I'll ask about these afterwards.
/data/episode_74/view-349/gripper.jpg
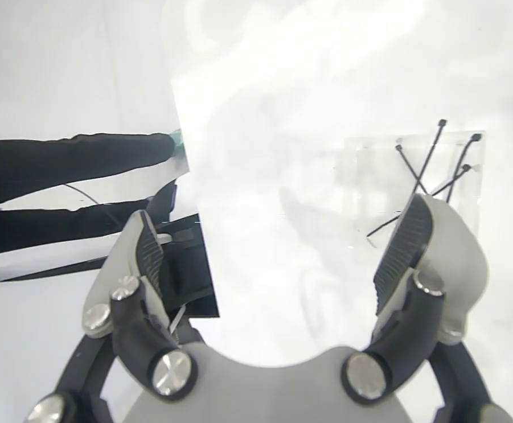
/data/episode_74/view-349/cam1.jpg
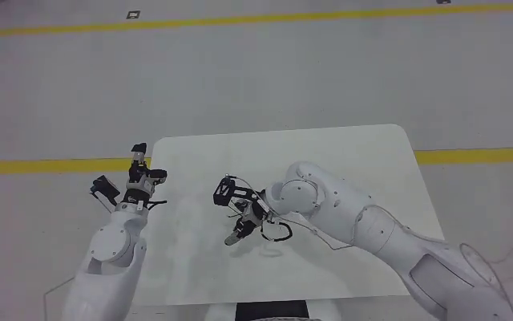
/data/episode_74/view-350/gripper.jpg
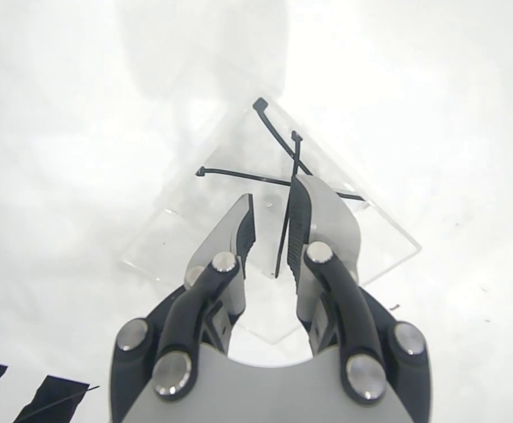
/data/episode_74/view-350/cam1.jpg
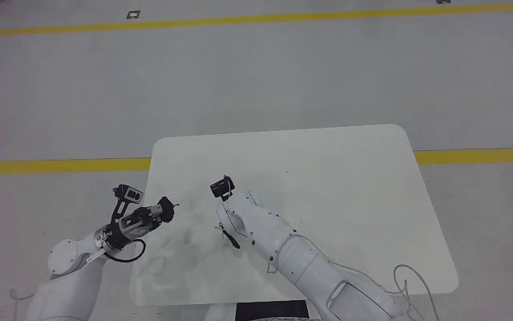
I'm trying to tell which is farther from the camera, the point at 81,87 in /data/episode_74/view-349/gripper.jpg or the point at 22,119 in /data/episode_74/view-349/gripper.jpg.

The point at 22,119 in /data/episode_74/view-349/gripper.jpg, by depth.

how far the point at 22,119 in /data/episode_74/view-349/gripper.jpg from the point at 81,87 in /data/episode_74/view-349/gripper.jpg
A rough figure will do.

Just about 81 cm.

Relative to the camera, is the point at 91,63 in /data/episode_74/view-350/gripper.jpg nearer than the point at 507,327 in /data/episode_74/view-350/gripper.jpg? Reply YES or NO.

YES

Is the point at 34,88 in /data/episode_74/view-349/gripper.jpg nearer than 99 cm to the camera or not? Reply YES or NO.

NO

